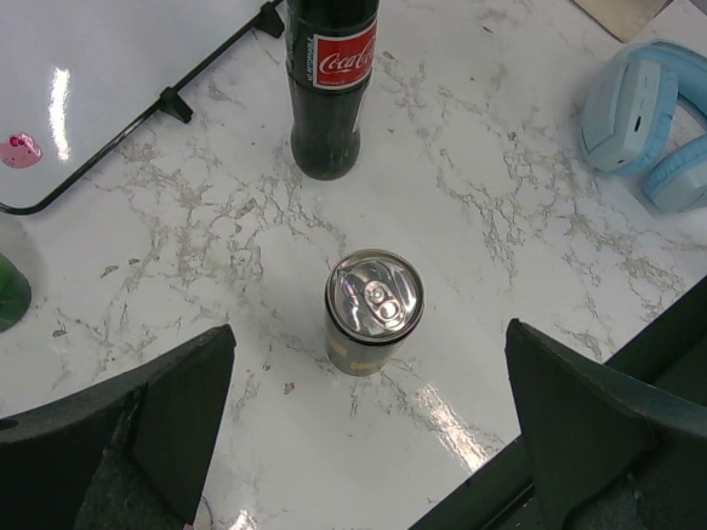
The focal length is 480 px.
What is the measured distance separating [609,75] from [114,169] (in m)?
0.48

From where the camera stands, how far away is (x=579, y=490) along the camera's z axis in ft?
0.30

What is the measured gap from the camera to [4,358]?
1.236 ft

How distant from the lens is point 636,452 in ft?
0.23

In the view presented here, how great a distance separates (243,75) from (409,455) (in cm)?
40.2

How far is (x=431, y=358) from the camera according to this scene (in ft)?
1.31

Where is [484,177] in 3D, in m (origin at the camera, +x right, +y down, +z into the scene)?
(0.131, -0.087, 0.473)

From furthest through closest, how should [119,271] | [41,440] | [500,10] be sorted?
[500,10], [119,271], [41,440]

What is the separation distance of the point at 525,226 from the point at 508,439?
200 millimetres

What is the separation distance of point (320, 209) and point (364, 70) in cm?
14.2

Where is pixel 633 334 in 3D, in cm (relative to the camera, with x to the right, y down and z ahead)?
(25.7, 6.3, 42.1)

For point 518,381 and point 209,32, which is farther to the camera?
point 209,32

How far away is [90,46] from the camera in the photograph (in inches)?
15.98

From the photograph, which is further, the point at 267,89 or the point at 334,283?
the point at 267,89

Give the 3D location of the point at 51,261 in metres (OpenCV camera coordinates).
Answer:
(-0.255, -0.003, 0.409)

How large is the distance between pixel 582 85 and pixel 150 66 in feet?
1.49

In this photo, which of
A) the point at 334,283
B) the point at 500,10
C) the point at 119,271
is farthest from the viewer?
the point at 500,10

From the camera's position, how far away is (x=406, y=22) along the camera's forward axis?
54.5 cm

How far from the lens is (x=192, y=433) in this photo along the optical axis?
0.12 metres

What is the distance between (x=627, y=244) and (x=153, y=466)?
0.48m

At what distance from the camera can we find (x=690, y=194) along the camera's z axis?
0.41 metres

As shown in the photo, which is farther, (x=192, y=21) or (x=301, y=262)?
(x=192, y=21)

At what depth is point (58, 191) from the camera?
410mm
